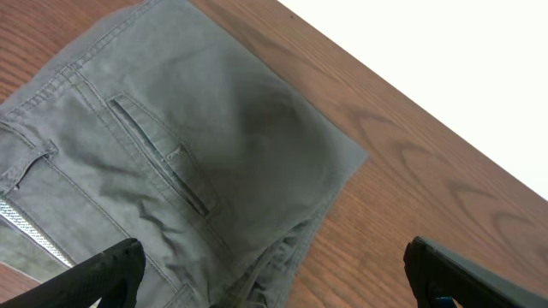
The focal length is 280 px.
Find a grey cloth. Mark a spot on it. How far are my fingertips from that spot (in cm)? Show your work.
Where the fingertips would meet: at (273, 252), depth ≈ 9.5 cm
Grey cloth: at (168, 150), depth ≈ 25.0 cm
Forward = object depth - fingertip depth = 25.0 - 9.5 = 15.5 cm
Right of the fingertips ≈ -9.6 cm
Down from the fingertips ≈ -3.8 cm
Distance = sqrt(forward^2 + right^2 + down^2) = sqrt(15.5^2 + (-9.6)^2 + (-3.8)^2) = 18.6 cm
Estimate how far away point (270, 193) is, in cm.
26.7
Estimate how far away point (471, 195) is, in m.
0.440
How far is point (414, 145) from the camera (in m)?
0.431
